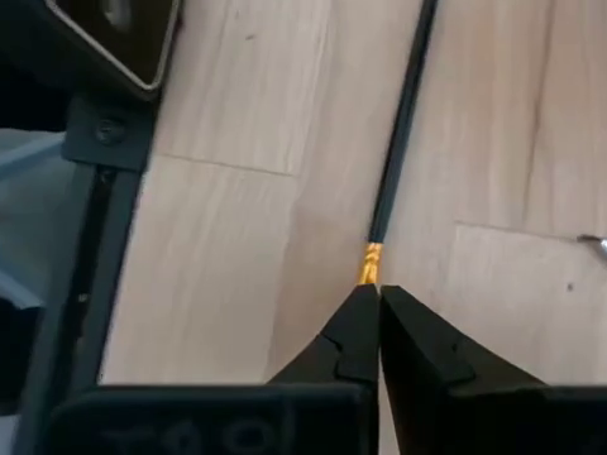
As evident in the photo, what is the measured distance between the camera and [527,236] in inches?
4.39

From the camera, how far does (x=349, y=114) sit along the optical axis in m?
0.12

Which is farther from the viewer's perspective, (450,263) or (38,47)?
(450,263)

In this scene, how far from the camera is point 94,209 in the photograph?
11.8cm

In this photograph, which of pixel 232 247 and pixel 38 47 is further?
pixel 232 247

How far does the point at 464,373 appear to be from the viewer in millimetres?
59

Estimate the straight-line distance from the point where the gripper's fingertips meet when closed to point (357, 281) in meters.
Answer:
0.008

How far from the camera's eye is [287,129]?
0.12 m

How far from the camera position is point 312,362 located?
2.55 inches

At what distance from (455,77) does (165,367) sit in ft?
0.38

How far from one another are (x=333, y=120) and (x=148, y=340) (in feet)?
0.26

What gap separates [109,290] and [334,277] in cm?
6.2

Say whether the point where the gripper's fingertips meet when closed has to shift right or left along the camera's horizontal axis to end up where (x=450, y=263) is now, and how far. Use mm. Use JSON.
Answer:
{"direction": "right", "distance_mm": 22}

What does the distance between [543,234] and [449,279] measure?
0.100 ft

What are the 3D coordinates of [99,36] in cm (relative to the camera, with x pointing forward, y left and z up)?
(8.8, 4.2, 4.0)

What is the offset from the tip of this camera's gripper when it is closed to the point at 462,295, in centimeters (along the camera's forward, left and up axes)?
(0.3, -2.5, 0.0)

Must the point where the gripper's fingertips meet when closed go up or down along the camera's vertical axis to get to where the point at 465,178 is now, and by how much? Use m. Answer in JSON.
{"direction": "up", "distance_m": 0.033}

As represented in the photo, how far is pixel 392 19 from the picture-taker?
0.12 meters

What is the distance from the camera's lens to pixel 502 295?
0.363 ft

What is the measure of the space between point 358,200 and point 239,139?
1.49 inches

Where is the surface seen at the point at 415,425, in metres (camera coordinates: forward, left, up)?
(0.070, -0.020, -0.035)

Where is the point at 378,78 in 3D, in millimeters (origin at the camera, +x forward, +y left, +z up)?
(118, -22, 43)

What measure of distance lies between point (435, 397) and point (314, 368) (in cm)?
1.9

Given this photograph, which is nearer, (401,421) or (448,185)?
(401,421)

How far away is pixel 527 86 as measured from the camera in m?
0.12
